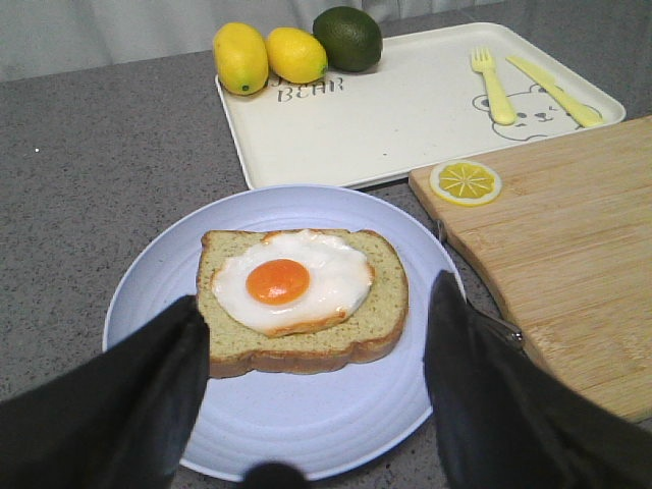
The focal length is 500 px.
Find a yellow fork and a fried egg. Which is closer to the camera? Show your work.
Yellow fork: at (483, 63), depth ≈ 58.8 cm
Fried egg: at (300, 280), depth ≈ 31.9 cm
Depths: 31.9 < 58.8
Answer: fried egg
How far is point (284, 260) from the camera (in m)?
0.331
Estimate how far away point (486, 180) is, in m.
0.412
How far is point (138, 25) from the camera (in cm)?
63.5
